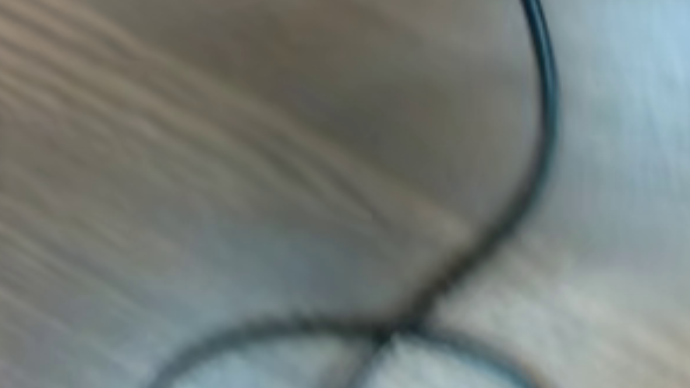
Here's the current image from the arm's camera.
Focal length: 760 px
Say the depth of the spot at [518, 178].

225 millimetres

The spot at [560, 269] — depth?

229 millimetres

I need to know if the spot at [382, 176] is closer than 300 millimetres to the camera.

yes

Ranking the spot at [625, 202] and the spot at [33, 356] by distance from the camera, which comes out farther?

the spot at [33, 356]

What's the range from the camera to the spot at [452, 302]?

238 millimetres

Need depth of the spot at [368, 162] from the camera.

231 millimetres

Please determine how far apart the spot at [368, 162] and the spot at [518, 178] are.

45 millimetres

